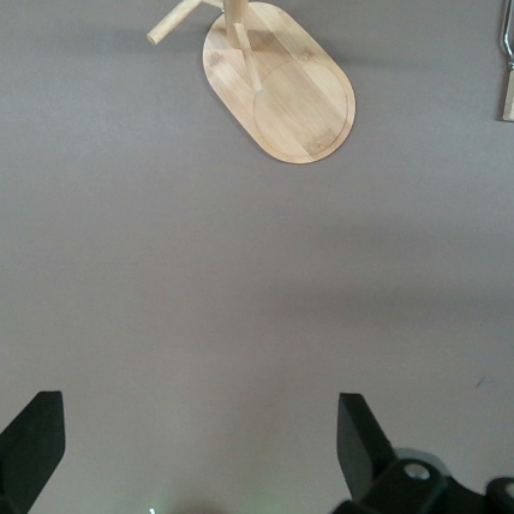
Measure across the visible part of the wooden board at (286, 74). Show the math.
True span ≈ 13.5 cm
Endpoints: (237, 118), (319, 46)
Span in pixels = √((319 − 237)² + (118 − 46)²) = 109 px
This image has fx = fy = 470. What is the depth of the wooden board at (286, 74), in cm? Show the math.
Depth = focal length × true span / span in pixels = 470 × 13.5 / 109 = 58.2 cm
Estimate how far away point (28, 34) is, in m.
0.59
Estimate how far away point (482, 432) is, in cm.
66.9
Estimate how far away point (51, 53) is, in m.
0.60
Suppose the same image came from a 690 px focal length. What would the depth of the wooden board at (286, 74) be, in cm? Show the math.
Depth = focal length × true span / span in pixels = 690 × 13.5 / 109 = 85.5 cm
